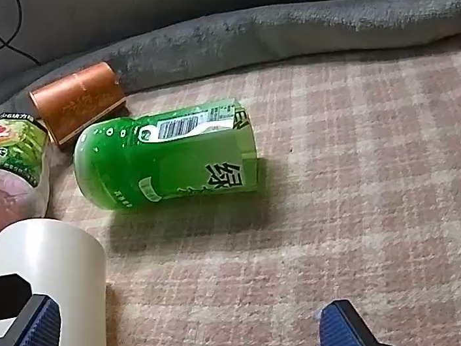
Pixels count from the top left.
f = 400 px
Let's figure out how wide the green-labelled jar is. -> Around 5.5 cm, I'd say.
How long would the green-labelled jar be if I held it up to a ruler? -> I'd guess 12.0 cm.
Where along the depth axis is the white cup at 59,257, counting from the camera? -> It's 20.9 cm away.
